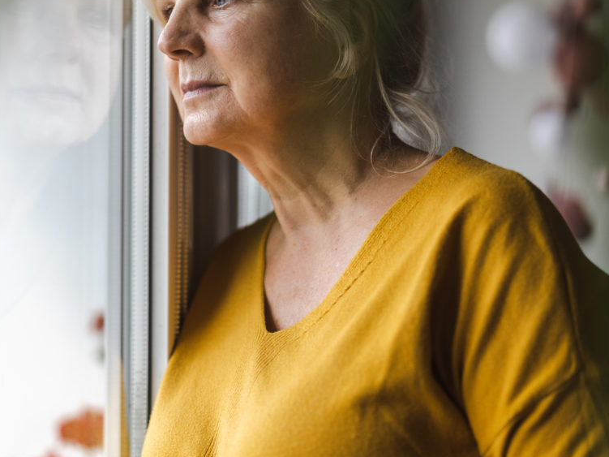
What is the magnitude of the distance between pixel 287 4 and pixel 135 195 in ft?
1.21

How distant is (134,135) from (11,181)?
0.40 meters

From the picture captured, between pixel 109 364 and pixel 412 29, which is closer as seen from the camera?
pixel 412 29

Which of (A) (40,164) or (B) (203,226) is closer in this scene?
(A) (40,164)

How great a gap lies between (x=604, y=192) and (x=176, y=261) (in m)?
0.79

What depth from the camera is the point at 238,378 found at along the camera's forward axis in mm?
789

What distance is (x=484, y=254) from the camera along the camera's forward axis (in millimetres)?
643

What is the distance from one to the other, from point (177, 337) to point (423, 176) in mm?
420

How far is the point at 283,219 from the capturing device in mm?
879

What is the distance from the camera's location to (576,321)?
0.56 m

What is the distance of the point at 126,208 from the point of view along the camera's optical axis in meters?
0.97

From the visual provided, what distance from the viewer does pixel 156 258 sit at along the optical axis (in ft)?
3.28

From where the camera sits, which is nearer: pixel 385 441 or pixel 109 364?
pixel 385 441

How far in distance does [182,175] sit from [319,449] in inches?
20.5

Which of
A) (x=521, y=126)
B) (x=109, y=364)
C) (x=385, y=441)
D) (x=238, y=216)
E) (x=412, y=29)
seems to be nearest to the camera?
(x=521, y=126)

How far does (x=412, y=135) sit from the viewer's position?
793mm

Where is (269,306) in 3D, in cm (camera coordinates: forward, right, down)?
(84, -4, 9)

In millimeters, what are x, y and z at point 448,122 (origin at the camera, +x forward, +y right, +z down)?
(703, 140, -103)

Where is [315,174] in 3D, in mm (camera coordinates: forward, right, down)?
(820, 13, -62)

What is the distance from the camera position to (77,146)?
821mm

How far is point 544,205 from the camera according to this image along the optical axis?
1.95 ft

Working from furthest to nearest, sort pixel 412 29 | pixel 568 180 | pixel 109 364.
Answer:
pixel 109 364
pixel 412 29
pixel 568 180

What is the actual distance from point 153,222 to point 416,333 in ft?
1.62
